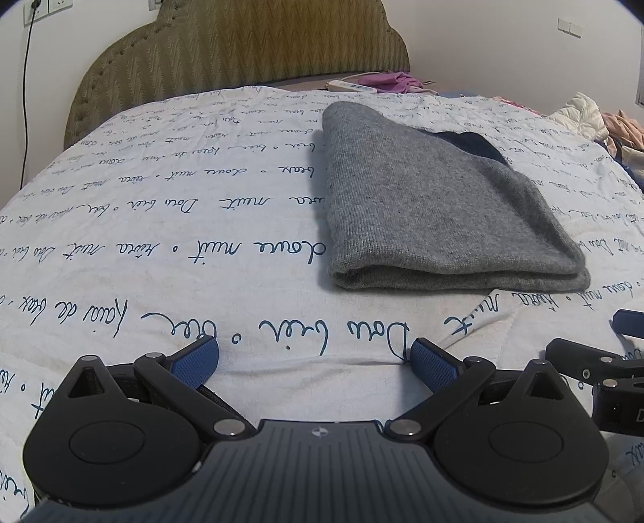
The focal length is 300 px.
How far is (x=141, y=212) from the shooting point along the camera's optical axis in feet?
0.777

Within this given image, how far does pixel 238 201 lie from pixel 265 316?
129mm

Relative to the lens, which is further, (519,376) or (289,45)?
(289,45)

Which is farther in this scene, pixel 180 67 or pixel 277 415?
pixel 180 67

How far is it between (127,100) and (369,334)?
39.25 inches

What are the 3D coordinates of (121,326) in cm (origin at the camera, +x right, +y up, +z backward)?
(-11.6, -3.3, -14.8)

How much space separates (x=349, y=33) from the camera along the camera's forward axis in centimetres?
121.5

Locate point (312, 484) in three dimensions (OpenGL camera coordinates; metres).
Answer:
(-0.001, -0.039, -0.045)

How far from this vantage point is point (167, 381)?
0.076 m

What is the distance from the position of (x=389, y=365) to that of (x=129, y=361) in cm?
13.6

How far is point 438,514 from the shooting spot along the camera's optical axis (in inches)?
1.39

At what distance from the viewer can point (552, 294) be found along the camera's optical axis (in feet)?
0.560

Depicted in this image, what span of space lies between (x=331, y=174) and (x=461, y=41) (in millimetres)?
2108

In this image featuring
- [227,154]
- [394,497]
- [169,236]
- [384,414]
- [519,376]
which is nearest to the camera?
[394,497]

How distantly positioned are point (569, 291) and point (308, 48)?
1.410 meters

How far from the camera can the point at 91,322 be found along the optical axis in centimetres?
14.7

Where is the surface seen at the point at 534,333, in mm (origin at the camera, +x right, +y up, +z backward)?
(131, -38, -146)

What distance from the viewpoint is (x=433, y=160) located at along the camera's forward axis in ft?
0.766

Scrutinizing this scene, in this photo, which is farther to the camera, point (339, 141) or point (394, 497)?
point (339, 141)

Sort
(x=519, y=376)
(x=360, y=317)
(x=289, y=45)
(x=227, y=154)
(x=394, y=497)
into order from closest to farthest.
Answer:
1. (x=394, y=497)
2. (x=519, y=376)
3. (x=360, y=317)
4. (x=227, y=154)
5. (x=289, y=45)

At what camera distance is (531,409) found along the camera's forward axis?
57 millimetres

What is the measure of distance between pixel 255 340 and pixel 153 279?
0.087m

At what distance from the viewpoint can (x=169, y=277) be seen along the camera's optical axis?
0.581ft
